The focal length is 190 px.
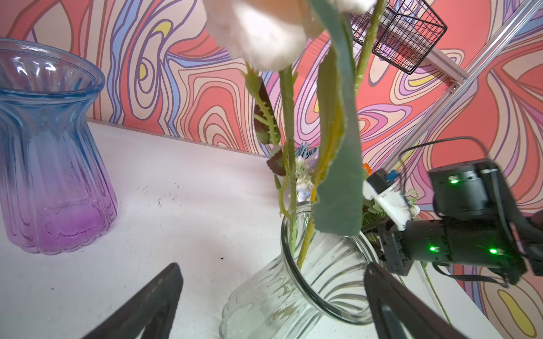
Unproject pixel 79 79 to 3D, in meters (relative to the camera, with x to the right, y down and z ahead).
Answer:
(-0.206, -0.087, 0.202)

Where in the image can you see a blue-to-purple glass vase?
(50, 163)

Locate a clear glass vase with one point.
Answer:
(293, 296)

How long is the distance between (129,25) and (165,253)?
1.419ft

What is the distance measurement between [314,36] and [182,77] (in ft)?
1.632

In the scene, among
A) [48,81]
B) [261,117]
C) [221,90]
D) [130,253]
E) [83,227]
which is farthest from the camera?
[221,90]

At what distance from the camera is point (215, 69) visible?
48.1cm

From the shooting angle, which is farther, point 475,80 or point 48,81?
point 475,80

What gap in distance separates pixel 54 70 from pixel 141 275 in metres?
0.253

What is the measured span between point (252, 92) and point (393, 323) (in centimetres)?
11.3

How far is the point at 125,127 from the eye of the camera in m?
0.492

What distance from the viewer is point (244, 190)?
1.568 feet

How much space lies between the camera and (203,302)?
0.276 metres

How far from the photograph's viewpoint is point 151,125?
0.515m

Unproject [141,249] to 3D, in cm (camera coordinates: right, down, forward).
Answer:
(-20.3, 12.0, 29.4)

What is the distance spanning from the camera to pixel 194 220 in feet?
1.197

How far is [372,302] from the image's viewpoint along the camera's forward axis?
0.088 m

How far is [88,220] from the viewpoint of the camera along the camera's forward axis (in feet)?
0.817
